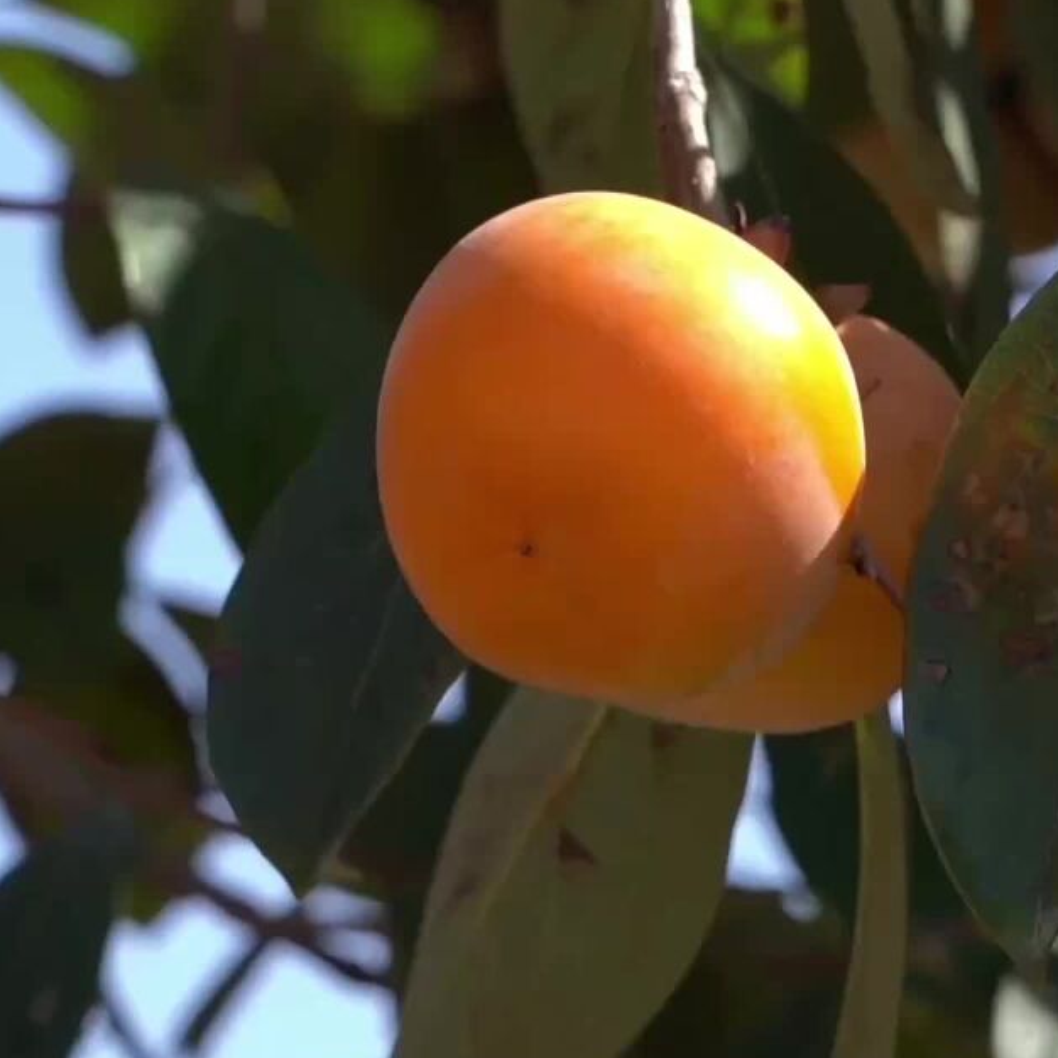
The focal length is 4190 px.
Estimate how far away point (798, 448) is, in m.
0.597
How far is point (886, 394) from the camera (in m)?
0.648
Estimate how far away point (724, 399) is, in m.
0.591
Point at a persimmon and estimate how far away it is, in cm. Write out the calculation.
Location: (619, 448)
Opposite edges: (528, 207), (705, 687)
Size in the image = √((705 - 528)² + (687 - 207)²) = 512 px
True size ≈ 7.3 cm
Depth = focal length × true size / size in the image = 4190 × 7.3 / 512 = 59.7 cm
